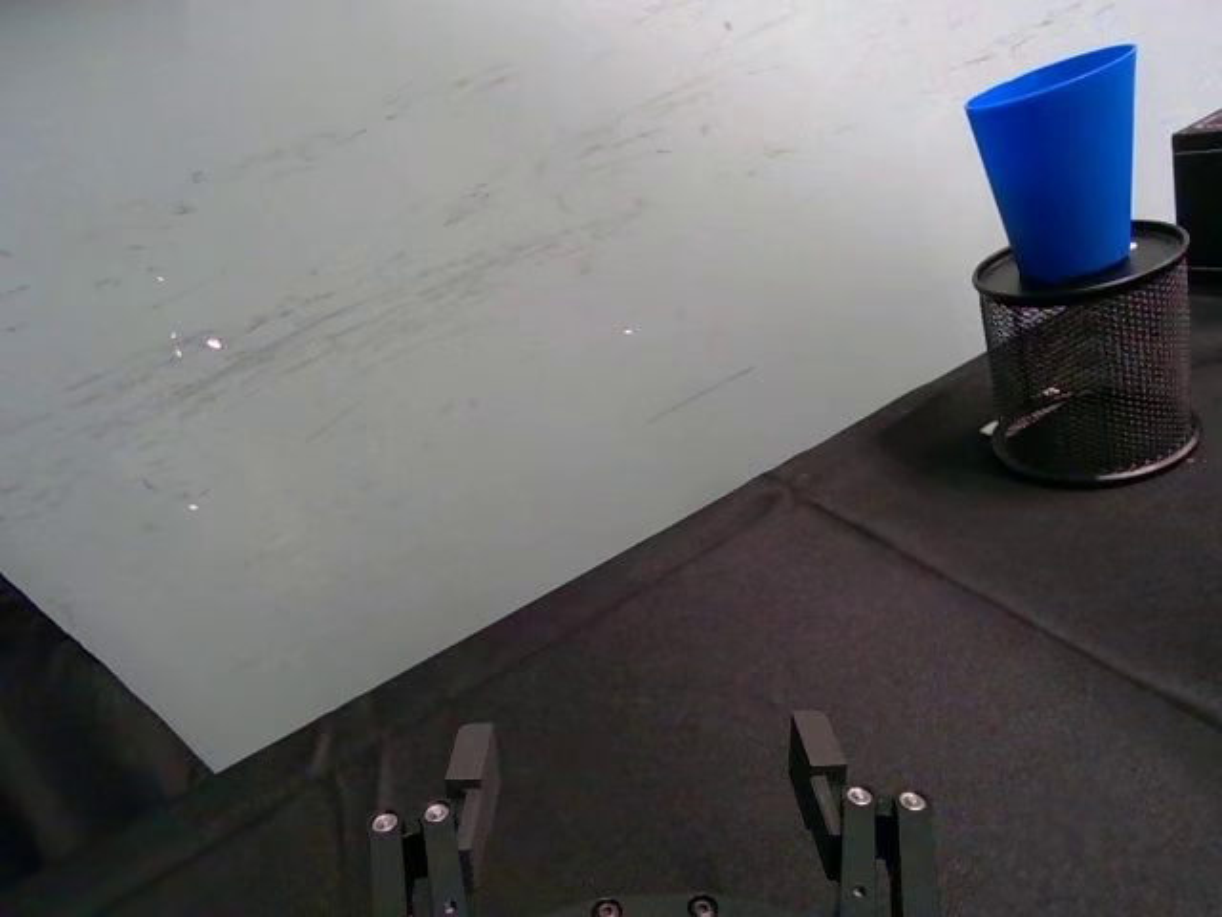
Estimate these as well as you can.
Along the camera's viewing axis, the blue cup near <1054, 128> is 0.296 m out.
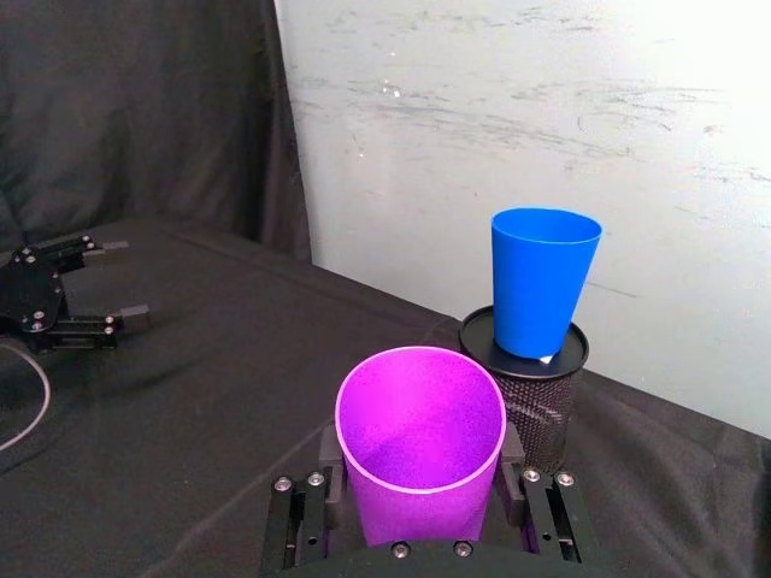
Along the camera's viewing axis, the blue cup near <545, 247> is 0.253 m out.
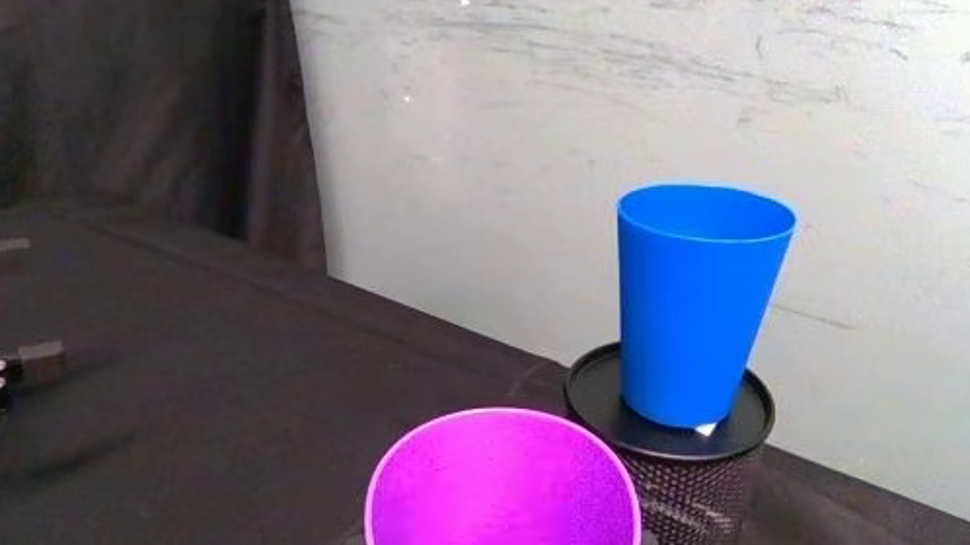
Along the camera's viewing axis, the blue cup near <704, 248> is 0.253 m out.
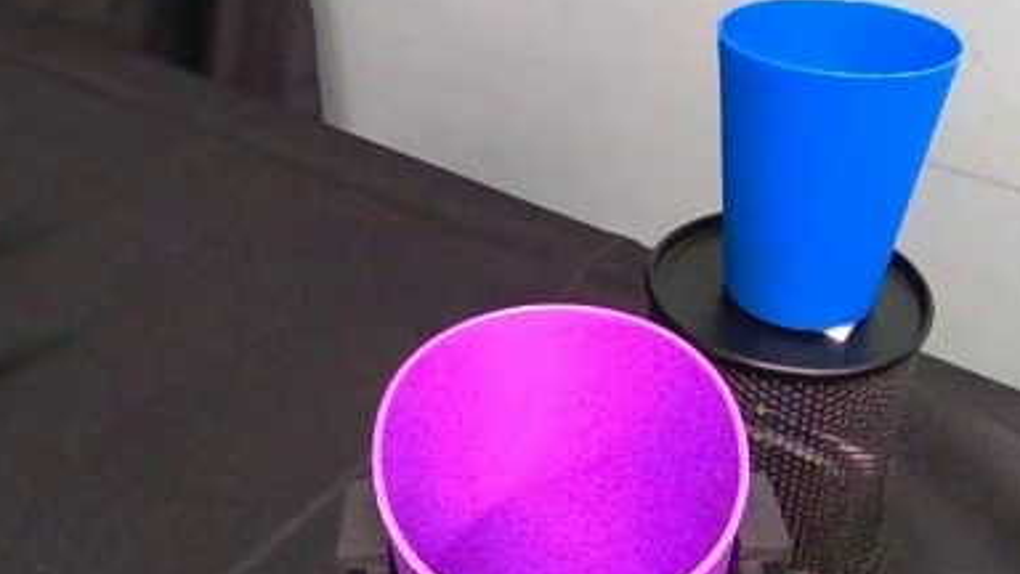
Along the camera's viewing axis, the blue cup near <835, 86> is 0.253 m out.
